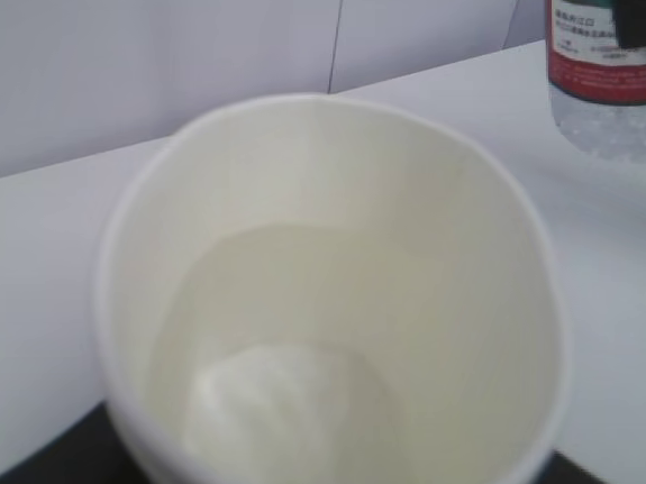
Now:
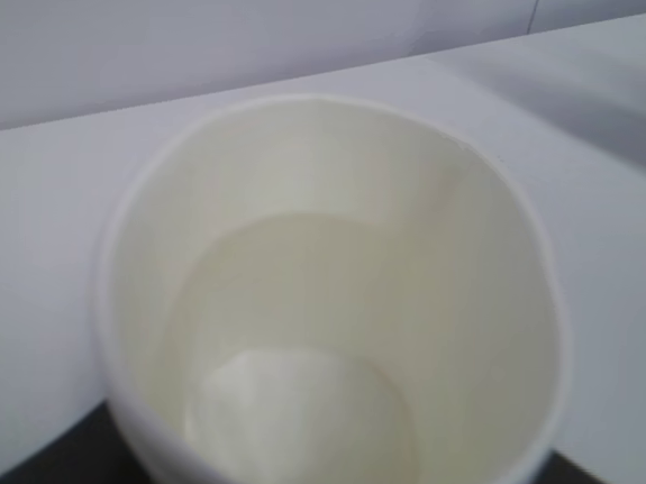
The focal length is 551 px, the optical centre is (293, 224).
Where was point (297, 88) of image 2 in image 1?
[89, 165]
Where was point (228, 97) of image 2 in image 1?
[10, 181]
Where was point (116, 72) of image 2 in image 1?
out of view
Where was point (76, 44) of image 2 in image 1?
out of view
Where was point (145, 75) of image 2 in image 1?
out of view
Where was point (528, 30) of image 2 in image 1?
[330, 91]
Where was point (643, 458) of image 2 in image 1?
out of view
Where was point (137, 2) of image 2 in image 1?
out of view
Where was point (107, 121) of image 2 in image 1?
out of view
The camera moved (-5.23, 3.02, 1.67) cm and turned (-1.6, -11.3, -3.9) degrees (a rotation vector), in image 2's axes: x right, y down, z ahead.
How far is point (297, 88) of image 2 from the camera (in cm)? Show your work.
Match in image 1: (89, 165)
Lens distortion: small
With the camera's turn undone = (89, 165) rotated by (1.6, 11.3, 3.9) degrees = (210, 143)
Parallax in x = 210 − 297 = -87 px
Pixels from centre = 210 − 293 = -83 px
Depth = (focal length × move right − pixels from centre × move ahead) / parallax = (551 × (-5.23) − (-83) × 1.67) / (-87) = (-2881.73 − (-138.61)) / (-87) = -2743.12 / (-87) = 31.5 cm
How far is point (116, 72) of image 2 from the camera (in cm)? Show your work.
Match in image 1: out of view, so can't triangulate
Depth ≈ 28.0 cm
